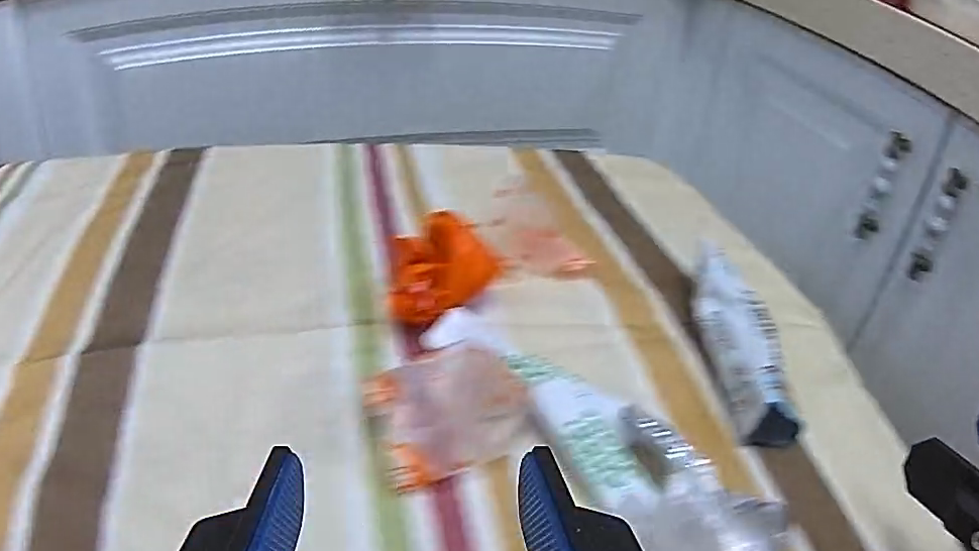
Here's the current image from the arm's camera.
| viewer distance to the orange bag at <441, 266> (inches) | 10.8 |
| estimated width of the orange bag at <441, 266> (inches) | 2.0 |
